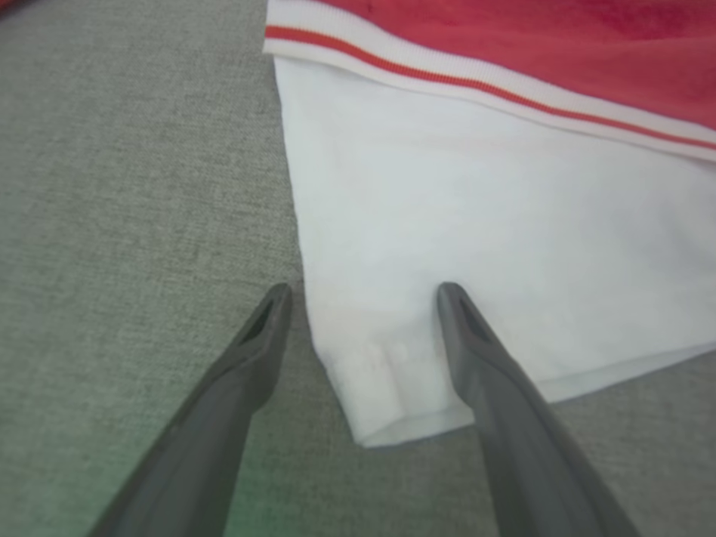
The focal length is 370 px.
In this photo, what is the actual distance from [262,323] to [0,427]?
73mm

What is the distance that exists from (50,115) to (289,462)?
13.3 centimetres

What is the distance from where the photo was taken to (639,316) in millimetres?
104

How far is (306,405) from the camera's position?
3.66 inches

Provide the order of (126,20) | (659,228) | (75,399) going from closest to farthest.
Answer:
(75,399), (659,228), (126,20)

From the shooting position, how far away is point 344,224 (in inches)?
4.20

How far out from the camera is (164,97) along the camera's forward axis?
123 mm

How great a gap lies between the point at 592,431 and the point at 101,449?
0.412 feet

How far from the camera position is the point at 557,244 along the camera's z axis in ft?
0.366

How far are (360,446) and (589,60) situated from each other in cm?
14.4

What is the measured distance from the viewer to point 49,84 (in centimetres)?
12.4

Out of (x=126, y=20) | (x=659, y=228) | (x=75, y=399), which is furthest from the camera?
(x=126, y=20)

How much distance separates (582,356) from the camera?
0.326ft

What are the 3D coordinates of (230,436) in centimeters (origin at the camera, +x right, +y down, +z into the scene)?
(-2.4, 3.2, 6.9)

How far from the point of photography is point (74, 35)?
5.31 inches

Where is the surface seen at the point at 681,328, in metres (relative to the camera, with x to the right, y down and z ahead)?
(0.095, 0.018, 0.102)

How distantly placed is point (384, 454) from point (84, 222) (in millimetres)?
106

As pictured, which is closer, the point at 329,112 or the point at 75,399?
the point at 75,399

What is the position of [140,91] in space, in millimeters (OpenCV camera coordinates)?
(-73, -60, 124)

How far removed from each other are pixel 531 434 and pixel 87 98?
16.1cm

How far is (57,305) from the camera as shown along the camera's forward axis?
9.7 cm

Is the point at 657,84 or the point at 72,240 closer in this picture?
the point at 72,240

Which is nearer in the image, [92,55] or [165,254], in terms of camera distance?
[165,254]
